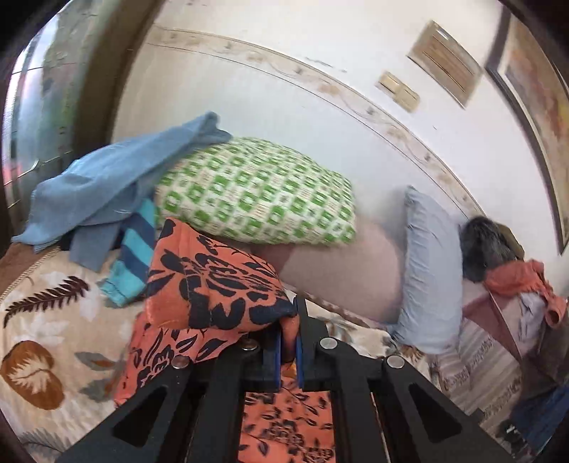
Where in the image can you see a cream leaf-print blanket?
(46,335)

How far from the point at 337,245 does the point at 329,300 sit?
0.19 m

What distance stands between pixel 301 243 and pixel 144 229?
403 mm

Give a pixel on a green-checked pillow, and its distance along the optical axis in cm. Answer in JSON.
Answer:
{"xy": [256, 196], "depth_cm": 49.5}

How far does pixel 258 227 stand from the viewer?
501 millimetres

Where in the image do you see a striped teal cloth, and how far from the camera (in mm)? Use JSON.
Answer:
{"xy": [133, 256], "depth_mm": 374}

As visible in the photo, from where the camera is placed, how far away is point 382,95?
0.61m

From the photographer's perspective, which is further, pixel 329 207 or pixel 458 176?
pixel 458 176

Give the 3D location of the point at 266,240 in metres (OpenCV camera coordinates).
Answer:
(-0.043, -0.012, 0.536)

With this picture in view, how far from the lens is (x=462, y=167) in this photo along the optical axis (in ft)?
2.23

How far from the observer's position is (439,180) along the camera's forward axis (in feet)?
2.41

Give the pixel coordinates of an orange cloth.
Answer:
[523,281]

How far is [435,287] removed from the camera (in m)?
0.59

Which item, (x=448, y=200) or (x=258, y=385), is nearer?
(x=258, y=385)

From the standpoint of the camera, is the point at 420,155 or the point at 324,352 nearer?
the point at 324,352

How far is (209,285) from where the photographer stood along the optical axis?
71mm

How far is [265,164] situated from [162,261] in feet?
1.77

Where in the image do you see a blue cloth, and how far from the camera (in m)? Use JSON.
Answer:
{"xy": [107, 185], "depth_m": 0.305}

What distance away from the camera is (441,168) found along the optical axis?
2.322 feet

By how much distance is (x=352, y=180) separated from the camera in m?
0.80

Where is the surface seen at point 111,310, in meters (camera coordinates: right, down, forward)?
(-0.309, 0.116, 0.287)

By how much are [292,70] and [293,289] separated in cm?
75.9
